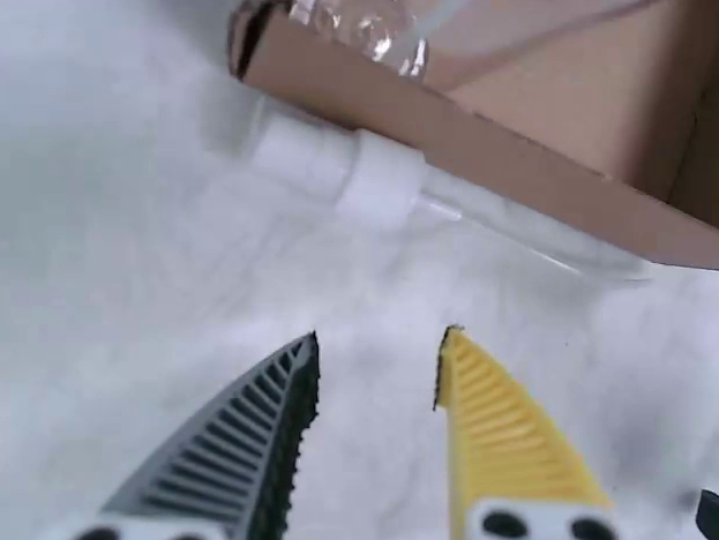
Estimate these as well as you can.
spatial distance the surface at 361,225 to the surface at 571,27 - 10.2 cm
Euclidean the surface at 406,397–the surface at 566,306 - 6.8 cm
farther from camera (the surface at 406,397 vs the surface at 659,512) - the surface at 659,512
